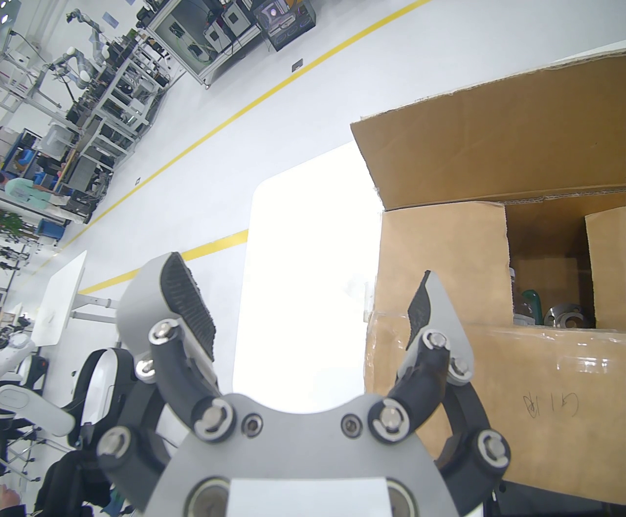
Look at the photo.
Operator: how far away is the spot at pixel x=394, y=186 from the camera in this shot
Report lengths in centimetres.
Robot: 24 centimeters
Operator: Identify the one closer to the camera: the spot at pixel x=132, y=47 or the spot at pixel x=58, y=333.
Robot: The spot at pixel x=58, y=333
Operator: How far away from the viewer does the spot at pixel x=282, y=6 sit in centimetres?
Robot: 200 centimeters
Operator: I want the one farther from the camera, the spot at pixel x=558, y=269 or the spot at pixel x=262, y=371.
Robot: The spot at pixel x=262, y=371
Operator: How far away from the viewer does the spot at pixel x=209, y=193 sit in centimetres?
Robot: 210 centimeters
